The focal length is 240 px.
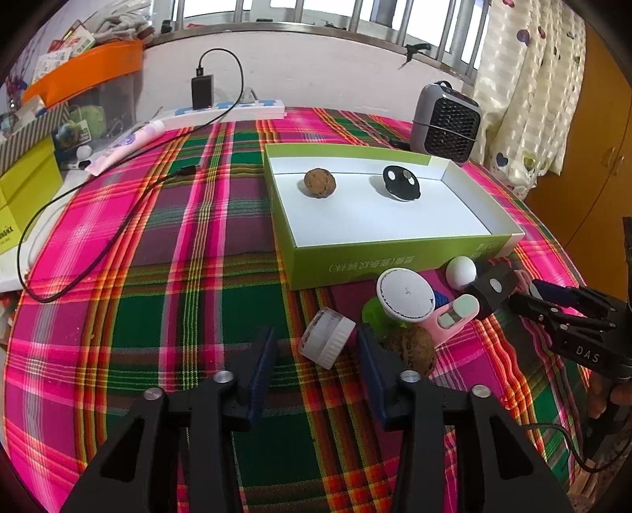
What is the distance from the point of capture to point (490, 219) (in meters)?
0.224

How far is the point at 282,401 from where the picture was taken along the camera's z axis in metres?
0.105

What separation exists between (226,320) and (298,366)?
0.048 m

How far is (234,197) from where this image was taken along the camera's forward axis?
0.202 meters

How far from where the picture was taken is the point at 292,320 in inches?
5.33

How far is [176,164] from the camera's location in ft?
0.779

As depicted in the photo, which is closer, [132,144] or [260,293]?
[260,293]

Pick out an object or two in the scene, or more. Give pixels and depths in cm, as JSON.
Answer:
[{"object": "box", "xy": [388, 220], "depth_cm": 20.7}, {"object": "small white jar", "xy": [327, 337], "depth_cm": 10.4}]

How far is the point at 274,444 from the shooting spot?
0.090 m

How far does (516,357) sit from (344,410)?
0.142 meters

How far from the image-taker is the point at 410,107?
0.555 m

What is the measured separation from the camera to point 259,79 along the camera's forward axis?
17.04 inches

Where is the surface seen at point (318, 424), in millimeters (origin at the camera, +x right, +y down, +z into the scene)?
(1, 75, 100)

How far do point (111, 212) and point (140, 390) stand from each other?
0.593ft

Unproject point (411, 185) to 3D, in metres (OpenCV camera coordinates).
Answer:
(0.102, -0.088, 0.234)

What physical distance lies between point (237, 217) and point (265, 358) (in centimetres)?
12.9

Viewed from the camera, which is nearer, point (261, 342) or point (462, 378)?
point (261, 342)

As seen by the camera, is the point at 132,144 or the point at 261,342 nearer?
the point at 261,342
